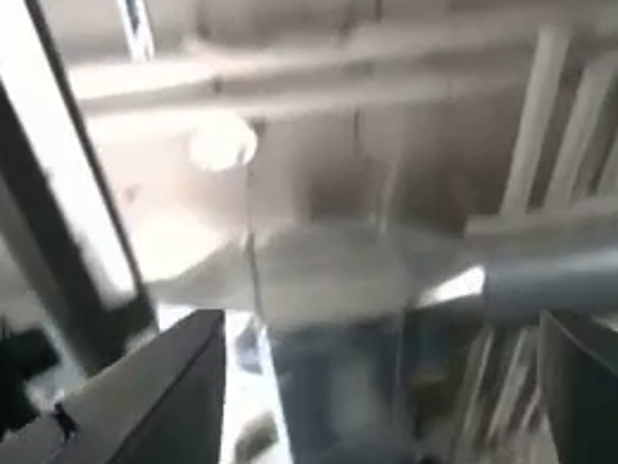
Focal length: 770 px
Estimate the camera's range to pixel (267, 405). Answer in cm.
That's 298cm.

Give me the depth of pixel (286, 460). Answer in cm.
Estimated at 349cm.

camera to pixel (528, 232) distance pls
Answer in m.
2.46m from the camera.

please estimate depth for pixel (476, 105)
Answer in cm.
Estimated at 219cm.

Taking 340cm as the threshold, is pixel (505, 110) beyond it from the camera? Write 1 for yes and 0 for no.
0

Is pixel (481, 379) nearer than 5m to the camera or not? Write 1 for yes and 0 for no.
1

